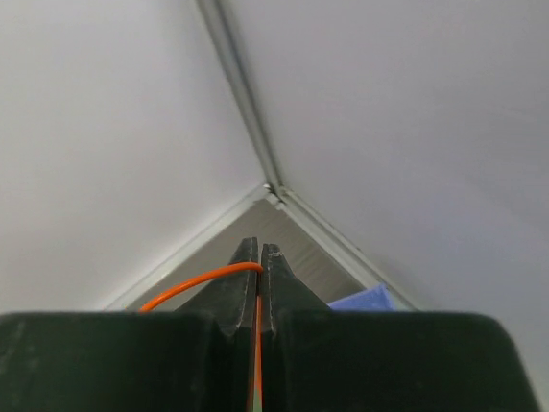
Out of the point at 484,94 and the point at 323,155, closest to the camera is the point at 484,94.
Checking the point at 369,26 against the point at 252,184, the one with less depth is the point at 369,26.
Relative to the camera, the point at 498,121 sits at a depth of 24.8cm.
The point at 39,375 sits 3.1cm from the camera.
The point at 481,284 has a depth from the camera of 39.8cm.
